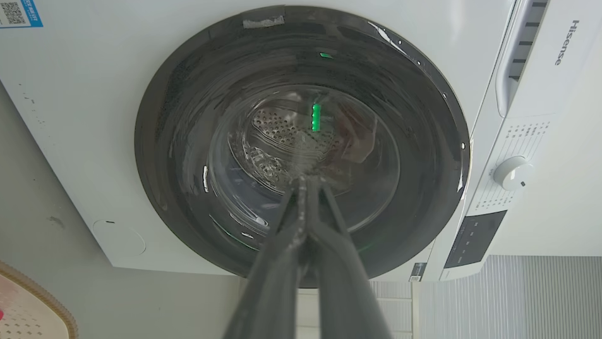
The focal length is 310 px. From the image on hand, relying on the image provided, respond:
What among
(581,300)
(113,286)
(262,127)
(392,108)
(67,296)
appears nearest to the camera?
(392,108)

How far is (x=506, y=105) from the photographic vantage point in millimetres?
423

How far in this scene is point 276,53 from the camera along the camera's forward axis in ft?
1.237

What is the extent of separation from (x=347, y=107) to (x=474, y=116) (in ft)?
0.585

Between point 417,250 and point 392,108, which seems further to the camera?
point 417,250

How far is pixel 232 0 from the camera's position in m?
0.364

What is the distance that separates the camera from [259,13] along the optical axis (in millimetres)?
343

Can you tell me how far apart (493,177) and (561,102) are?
0.154m

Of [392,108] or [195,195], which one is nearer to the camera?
[392,108]

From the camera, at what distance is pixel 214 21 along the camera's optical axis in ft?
1.243

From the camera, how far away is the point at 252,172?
0.563m

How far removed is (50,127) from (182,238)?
0.284 metres

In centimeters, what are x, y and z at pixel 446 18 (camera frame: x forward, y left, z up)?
(34.8, -16.8, 17.6)

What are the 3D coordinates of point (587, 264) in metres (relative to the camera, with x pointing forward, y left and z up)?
(1.512, -1.500, -0.501)

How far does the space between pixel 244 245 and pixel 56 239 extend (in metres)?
0.383

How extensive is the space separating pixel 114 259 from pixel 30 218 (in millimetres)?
210

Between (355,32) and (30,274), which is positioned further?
(30,274)

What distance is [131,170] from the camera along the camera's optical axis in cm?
54.8

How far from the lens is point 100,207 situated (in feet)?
2.037

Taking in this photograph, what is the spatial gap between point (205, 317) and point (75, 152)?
3.348ft

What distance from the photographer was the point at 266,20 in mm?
344

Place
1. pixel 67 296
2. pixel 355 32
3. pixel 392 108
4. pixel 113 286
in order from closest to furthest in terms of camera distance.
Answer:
1. pixel 355 32
2. pixel 392 108
3. pixel 67 296
4. pixel 113 286

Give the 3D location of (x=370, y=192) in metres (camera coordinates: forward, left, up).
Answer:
(0.533, -0.120, -0.040)
